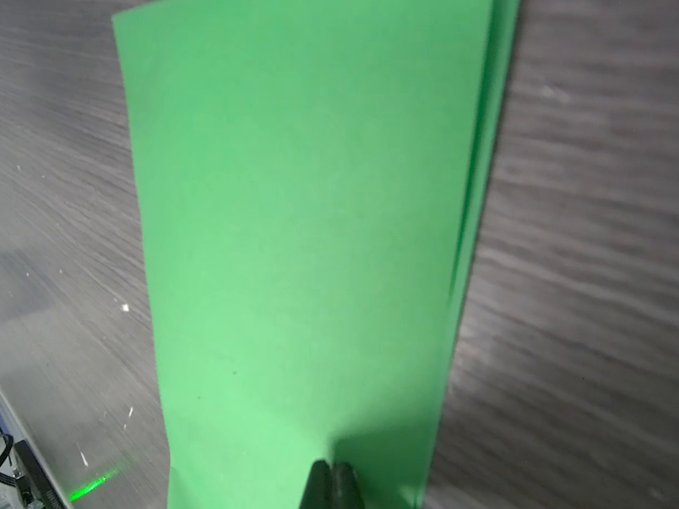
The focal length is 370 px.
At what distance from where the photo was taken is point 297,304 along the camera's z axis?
0.284ft

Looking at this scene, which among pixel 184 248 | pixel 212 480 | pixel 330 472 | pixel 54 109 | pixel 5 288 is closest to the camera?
pixel 330 472

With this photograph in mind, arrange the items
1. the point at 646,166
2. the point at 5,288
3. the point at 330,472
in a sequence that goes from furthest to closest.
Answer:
the point at 5,288 → the point at 330,472 → the point at 646,166

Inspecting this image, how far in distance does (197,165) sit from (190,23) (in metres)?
0.030

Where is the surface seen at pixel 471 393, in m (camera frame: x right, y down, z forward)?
(0.024, 0.024, 0.068)

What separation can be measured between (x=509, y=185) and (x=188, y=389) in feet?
0.391

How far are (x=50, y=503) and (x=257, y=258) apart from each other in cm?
41.5

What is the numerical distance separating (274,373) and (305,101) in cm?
6.4

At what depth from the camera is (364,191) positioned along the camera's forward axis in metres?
0.069

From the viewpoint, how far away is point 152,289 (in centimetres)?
12.9

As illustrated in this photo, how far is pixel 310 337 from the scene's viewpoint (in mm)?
87

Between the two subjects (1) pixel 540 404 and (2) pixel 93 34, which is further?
(2) pixel 93 34

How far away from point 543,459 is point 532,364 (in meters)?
0.016

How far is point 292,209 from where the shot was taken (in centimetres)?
8.0

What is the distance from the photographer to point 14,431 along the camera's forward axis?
425mm

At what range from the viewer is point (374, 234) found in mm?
70

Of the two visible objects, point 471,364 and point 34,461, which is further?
point 34,461

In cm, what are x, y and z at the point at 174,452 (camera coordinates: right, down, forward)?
(-6.6, 7.5, 14.7)

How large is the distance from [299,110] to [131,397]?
0.157 metres

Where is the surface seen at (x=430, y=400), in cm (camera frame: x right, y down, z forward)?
(1.8, 2.7, 7.2)

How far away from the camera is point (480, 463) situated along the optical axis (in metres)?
0.069

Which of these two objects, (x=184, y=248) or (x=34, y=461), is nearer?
(x=184, y=248)

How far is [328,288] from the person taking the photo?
0.263 feet
